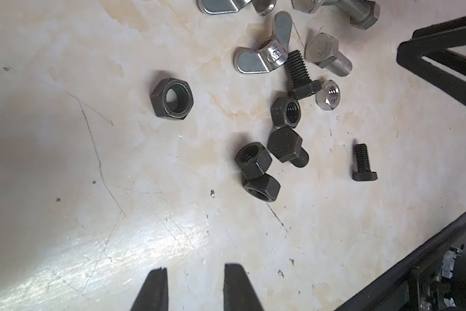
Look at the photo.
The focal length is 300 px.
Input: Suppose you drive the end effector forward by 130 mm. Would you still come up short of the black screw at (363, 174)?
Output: Yes
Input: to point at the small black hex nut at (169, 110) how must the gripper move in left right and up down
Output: Left by 11 mm / up by 17 mm
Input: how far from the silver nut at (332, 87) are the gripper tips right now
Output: 216 mm
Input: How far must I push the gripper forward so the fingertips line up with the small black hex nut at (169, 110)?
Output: 84 mm
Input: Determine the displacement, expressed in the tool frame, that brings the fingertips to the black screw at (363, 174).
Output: Right by 158 mm / down by 83 mm / forward by 163 mm
